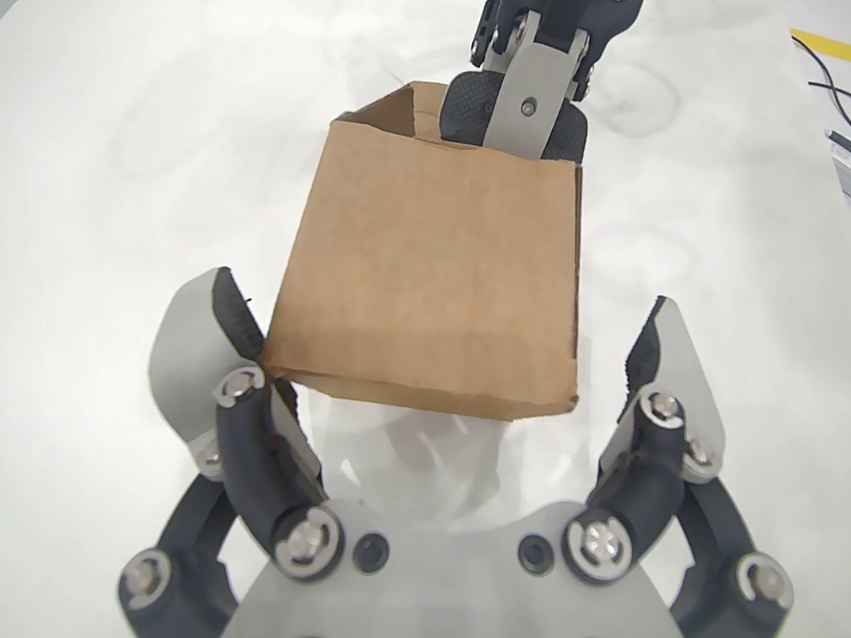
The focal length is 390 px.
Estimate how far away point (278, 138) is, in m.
0.21
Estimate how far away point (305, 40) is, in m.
0.24
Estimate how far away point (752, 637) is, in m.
0.05
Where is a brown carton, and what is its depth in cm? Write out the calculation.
Pixel: (429, 286)
Edge pixels: (300, 227), (577, 268)
Size in pixels = √((577 − 300)² + (268 − 227)²) = 280 px
True size ≈ 8.0 cm
Depth = focal length × true size ÷ size in pixels = 390 × 8.0 ÷ 280 = 11.1 cm
